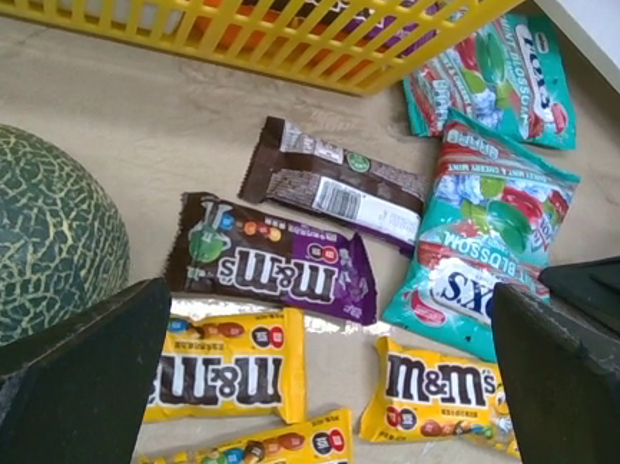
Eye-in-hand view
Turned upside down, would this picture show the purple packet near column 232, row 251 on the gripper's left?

no

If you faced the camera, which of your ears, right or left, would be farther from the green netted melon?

left

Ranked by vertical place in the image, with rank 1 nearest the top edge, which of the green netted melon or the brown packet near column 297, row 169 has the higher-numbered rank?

the green netted melon

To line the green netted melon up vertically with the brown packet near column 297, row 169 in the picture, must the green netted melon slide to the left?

no

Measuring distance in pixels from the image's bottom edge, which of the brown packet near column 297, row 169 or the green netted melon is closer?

the green netted melon

